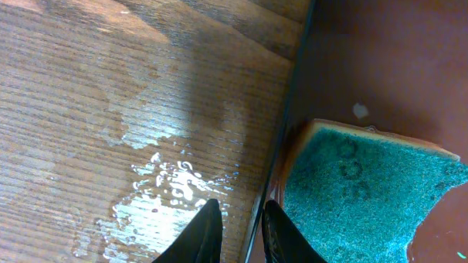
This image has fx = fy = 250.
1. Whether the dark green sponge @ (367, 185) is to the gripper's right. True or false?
True.
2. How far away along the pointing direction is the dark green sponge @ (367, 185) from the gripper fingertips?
Approx. 8mm.
